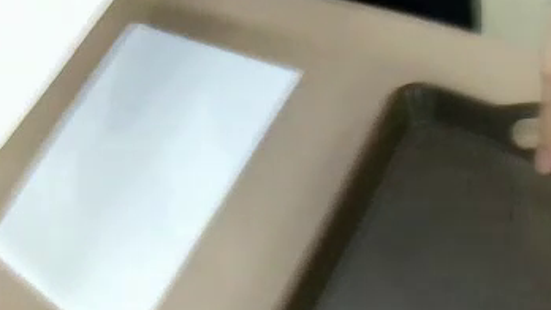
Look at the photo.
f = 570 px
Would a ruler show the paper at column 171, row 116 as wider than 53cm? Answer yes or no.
No.
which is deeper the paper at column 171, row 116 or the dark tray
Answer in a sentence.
The paper sits farther back.
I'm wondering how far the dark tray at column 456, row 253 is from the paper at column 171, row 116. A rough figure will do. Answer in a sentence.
It comes to 29cm.
